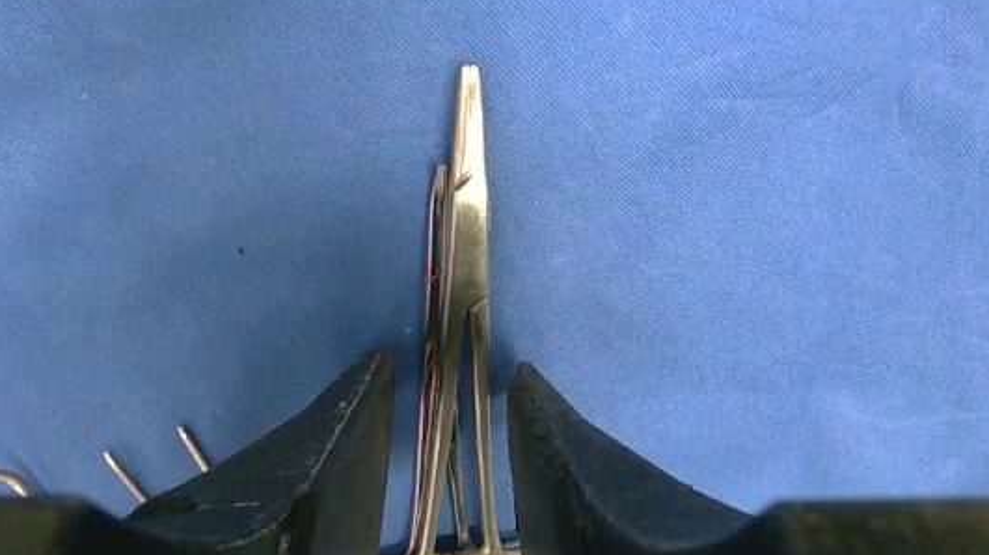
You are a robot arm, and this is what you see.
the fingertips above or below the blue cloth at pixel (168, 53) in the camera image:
below
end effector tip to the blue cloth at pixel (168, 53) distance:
0.078 m
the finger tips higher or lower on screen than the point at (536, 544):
higher
